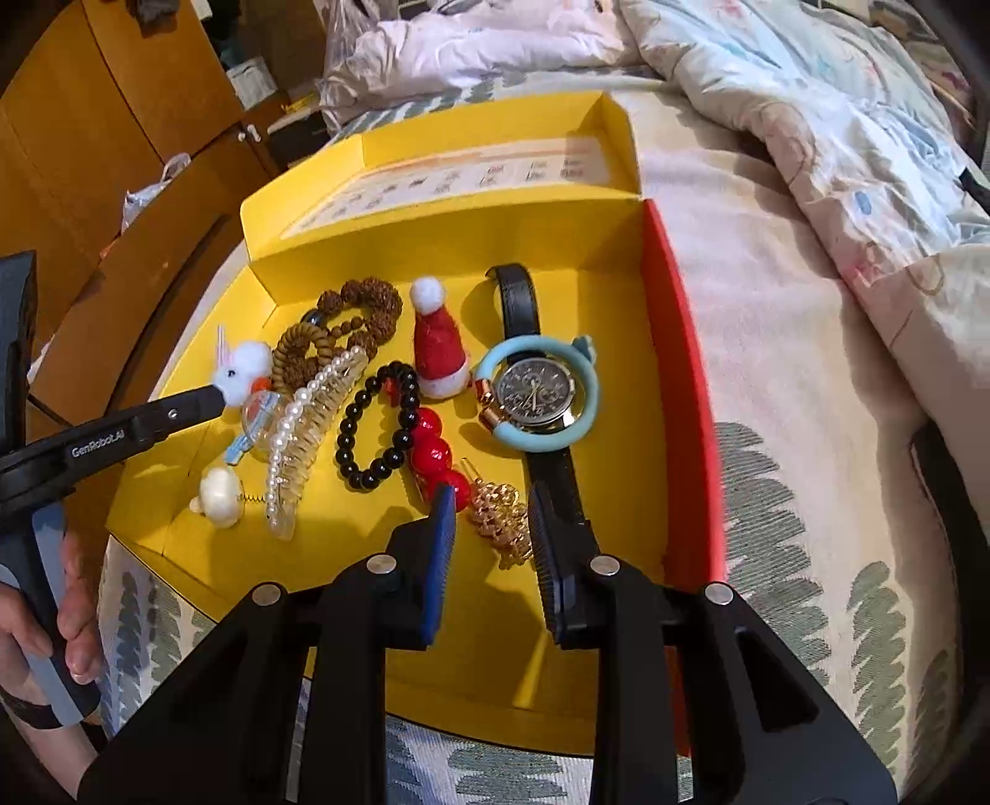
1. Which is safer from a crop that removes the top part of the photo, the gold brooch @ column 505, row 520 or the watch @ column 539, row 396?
The gold brooch.
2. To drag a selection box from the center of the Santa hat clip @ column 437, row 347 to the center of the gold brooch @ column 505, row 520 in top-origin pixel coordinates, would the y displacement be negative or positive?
Positive.
